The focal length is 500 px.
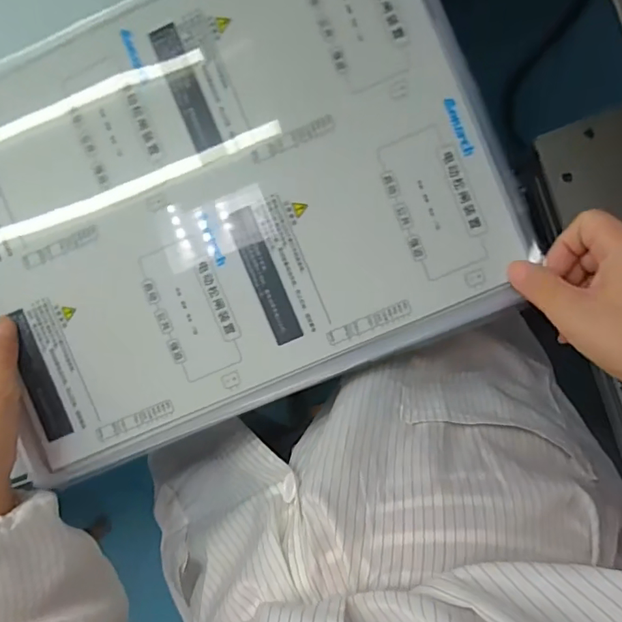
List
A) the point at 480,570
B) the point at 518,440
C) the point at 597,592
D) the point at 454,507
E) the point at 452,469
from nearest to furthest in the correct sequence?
the point at 597,592, the point at 480,570, the point at 454,507, the point at 452,469, the point at 518,440

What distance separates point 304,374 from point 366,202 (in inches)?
4.90

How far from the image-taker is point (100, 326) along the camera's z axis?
355 millimetres

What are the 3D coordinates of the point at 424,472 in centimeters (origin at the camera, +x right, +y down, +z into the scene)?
(6.6, 9.5, 28.5)

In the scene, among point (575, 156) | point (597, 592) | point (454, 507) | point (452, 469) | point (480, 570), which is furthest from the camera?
point (575, 156)

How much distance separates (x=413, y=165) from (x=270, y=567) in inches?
10.63

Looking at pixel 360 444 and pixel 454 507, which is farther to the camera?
pixel 360 444

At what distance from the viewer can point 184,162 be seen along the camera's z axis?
35.7 cm

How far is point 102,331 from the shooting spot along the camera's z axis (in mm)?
354

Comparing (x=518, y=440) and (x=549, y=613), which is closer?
(x=549, y=613)

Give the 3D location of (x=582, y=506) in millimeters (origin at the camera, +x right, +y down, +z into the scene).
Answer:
(151, 109, 272)

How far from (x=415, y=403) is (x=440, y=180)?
0.15 metres

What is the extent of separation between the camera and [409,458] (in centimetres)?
29.7

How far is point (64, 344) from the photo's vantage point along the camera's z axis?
356 mm

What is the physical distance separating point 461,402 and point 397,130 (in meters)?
0.19

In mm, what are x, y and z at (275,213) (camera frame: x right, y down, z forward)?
(-25, -65, 352)

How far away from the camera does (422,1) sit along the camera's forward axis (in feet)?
1.17

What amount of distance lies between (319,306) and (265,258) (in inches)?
1.98

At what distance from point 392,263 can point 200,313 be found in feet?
0.45

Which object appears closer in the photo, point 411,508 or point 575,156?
point 411,508

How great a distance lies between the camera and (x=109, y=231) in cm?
35.7

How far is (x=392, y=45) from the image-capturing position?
0.35 meters

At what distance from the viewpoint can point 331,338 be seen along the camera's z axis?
0.34m
